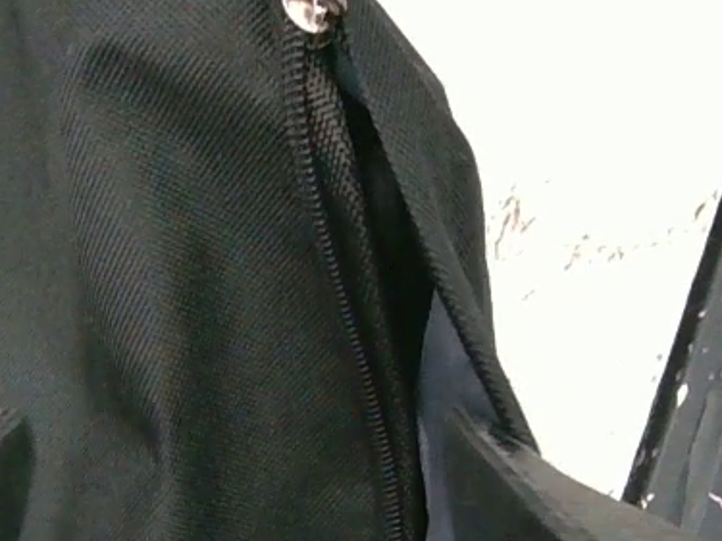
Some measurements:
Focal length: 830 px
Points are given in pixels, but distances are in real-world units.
| the spot at (97, 420) / the spot at (262, 464) distance | 4.6 cm. |
| the spot at (632, 282) / the spot at (178, 474) distance | 16.4 cm. |
| the spot at (262, 464) z-depth | 18.2 cm. |
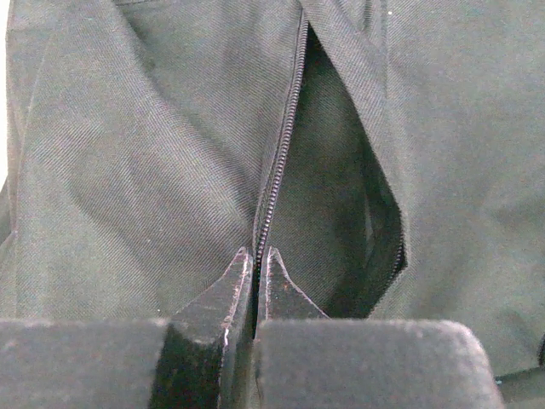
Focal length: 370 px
| the spot at (206, 386) / the spot at (463, 85) distance | 22.6 cm. |
| the spot at (174, 146) / the spot at (348, 221) distance | 9.7 cm. |
| the spot at (463, 85) z-depth | 21.5 cm. |
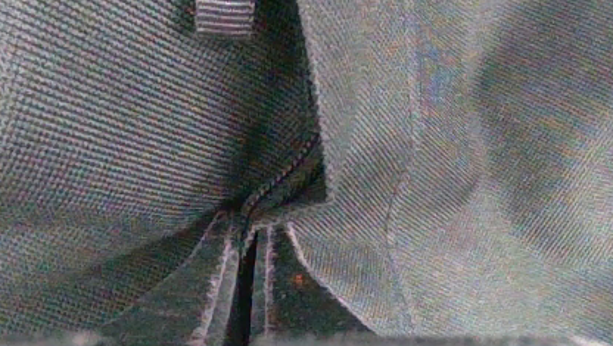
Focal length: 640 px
| the spot at (476, 94) / the spot at (92, 221) distance | 9.5 cm. |
| the spot at (556, 53) / the spot at (317, 284) distance | 10.1 cm. |
| the spot at (148, 121) z-depth | 12.1 cm. |
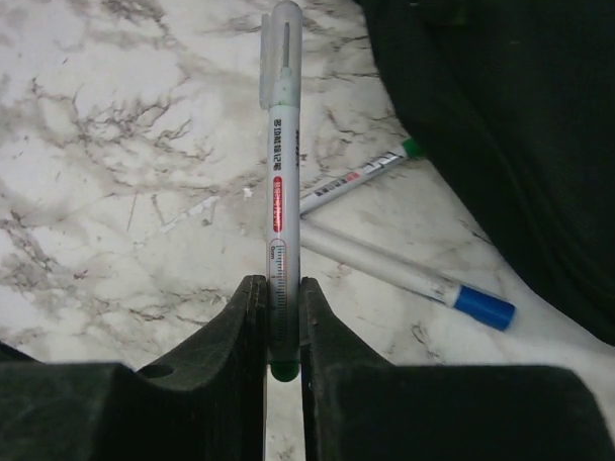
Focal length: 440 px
| the spot at (390, 331) / the spot at (555, 9) distance | 18.6 cm. |
| the spot at (296, 390) / the spot at (372, 250) distance | 10.3 cm. |
| the spot at (296, 390) z-depth | 28.3 cm. |
